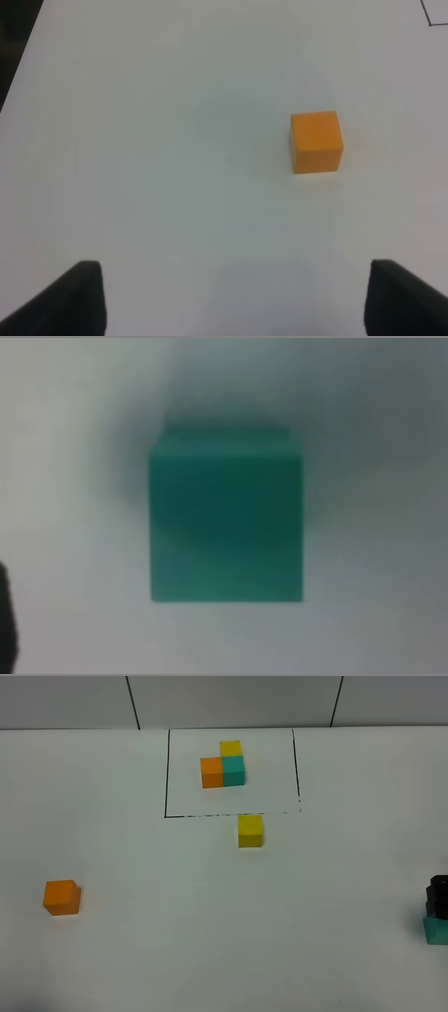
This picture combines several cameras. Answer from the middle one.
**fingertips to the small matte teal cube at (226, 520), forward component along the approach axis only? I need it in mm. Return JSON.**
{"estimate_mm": 31}

